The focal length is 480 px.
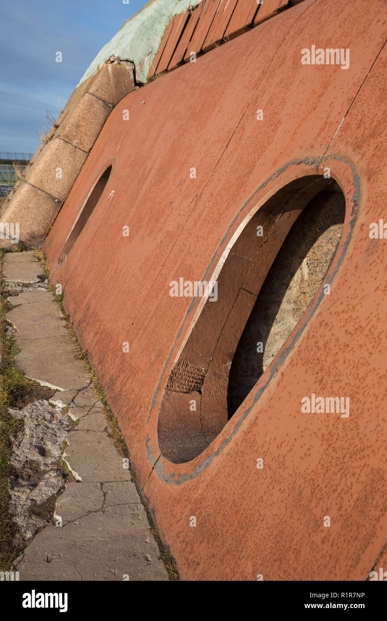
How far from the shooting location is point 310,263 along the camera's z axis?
264 cm

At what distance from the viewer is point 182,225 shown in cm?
284

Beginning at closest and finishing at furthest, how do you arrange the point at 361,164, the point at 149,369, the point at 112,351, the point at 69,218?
the point at 361,164 < the point at 149,369 < the point at 112,351 < the point at 69,218

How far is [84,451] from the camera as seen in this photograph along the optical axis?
8.34 ft

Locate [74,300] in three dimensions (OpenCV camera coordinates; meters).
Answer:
(-1.07, -0.09, 4.32)

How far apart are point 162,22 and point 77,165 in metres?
2.15

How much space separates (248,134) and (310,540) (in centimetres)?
202

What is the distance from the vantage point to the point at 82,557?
1859 millimetres

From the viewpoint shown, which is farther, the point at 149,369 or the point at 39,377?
the point at 39,377

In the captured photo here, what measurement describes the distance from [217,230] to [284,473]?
4.45ft

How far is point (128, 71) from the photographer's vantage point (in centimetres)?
649

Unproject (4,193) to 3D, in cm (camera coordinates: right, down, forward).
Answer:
(-522, -323, 1333)

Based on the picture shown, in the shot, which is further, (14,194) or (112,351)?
(14,194)

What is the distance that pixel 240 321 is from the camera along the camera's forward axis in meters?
2.46

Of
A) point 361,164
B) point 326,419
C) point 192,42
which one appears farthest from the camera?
point 192,42

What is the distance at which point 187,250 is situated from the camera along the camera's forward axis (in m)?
2.64

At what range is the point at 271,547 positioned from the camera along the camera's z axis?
140 cm

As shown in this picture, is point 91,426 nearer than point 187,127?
Yes

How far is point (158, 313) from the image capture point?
2668 mm

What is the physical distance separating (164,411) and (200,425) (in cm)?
20

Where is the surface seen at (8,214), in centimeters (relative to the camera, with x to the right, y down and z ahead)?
(-261, -135, 680)

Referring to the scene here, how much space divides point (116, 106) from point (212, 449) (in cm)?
592

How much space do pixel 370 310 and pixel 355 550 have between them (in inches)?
24.1
